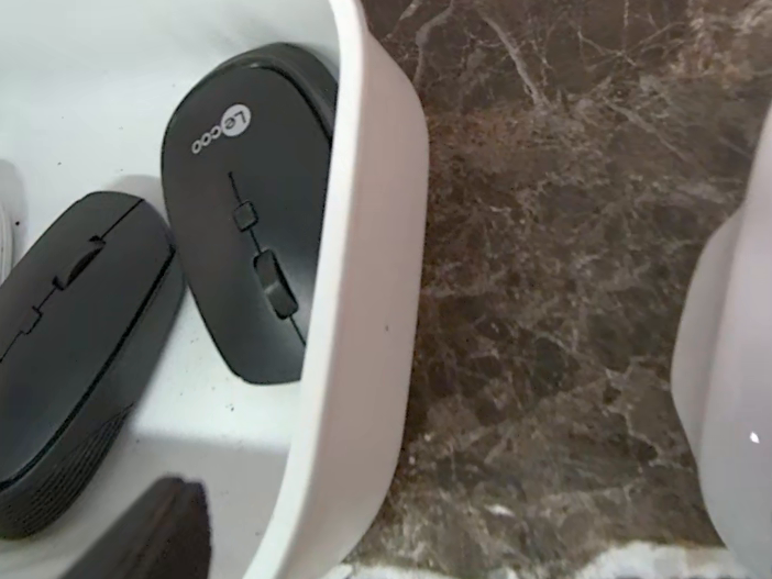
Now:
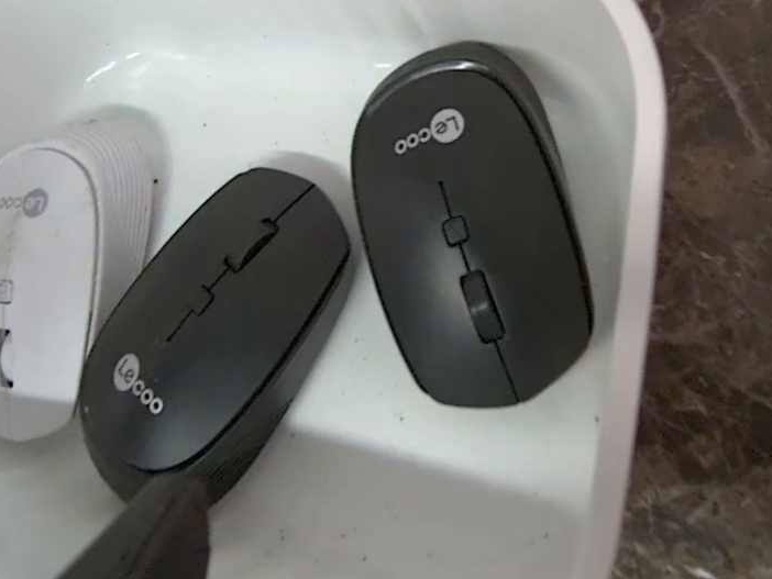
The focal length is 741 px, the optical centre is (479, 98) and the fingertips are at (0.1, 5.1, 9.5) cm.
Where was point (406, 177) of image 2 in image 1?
[203, 174]
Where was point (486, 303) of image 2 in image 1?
[278, 281]
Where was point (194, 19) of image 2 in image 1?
[34, 64]
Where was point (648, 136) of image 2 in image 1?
[353, 88]
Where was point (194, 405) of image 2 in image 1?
[30, 422]
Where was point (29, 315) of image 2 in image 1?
out of view
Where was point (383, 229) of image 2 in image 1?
[188, 227]
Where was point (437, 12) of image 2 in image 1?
[236, 21]
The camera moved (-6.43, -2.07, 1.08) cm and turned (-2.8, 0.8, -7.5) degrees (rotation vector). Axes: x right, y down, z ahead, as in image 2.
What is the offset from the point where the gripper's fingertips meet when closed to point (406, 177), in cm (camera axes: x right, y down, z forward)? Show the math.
Match in image 1: (203, 174)
Lens distortion: small
Without the rotation = (203, 174) rotated by (2.8, -0.8, 7.5) degrees = (187, 101)
Shift in x = 187 - 406 = -219 px
Pixels from centre = 187 - 479 = -292 px
Depth = (focal length * move right - pixels from centre * move ahead) / shift = (741 * (-6.43) - (-292) * 1.08) / (-219) = (-4764.63 - (-315.36)) / (-219) = -4449.27 / (-219) = 20.3 cm
Right of the camera ~ -2.0 cm
Down from the camera ~ 2.0 cm
Offset = (right, down, depth) - fingertips = (-2.0, 2.0, 20.3) - (0.1, 5.1, 9.5) = (-2.1, -3.1, 10.8) cm
Would the fingertips close on that exact spot? no
